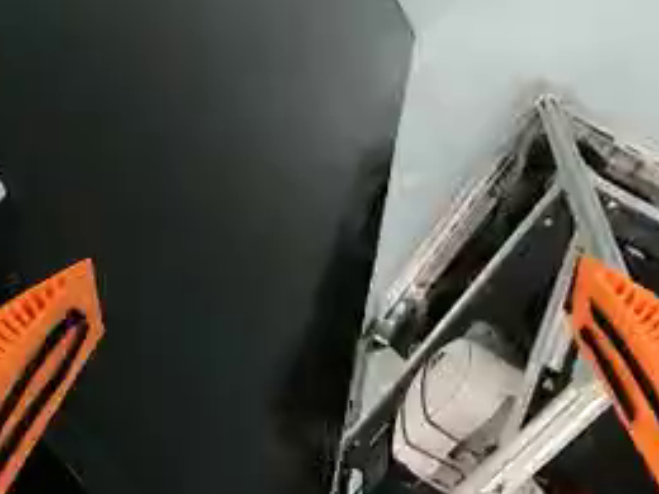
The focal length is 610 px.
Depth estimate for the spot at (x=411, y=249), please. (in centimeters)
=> The depth is 107 centimeters.
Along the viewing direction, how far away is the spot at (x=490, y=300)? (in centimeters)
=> That's 72 centimeters.
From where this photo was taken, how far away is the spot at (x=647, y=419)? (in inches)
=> The spot at (x=647, y=419) sits about 6 inches away.
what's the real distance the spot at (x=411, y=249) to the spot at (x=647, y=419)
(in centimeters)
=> roughly 92 centimeters
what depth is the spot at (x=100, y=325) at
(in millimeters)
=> Estimated at 196 millimeters.
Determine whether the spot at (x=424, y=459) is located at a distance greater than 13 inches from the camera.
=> Yes
